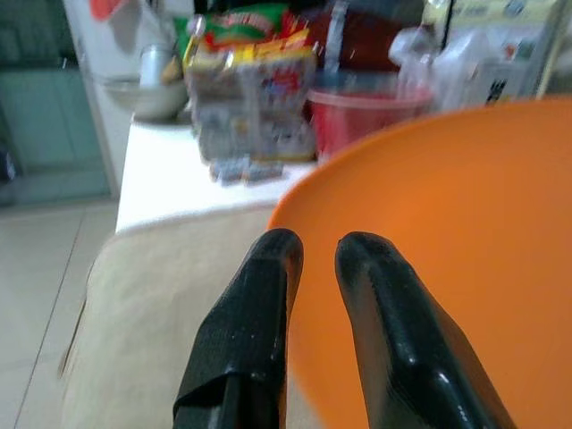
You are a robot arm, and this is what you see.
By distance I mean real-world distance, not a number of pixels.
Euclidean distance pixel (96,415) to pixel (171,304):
0.070 meters
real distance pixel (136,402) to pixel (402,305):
0.148 meters
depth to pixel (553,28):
0.392 meters
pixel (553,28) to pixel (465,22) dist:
0.090 meters
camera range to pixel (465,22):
0.431 meters
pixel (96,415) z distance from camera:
0.160 meters
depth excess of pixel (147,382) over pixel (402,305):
0.106 meters
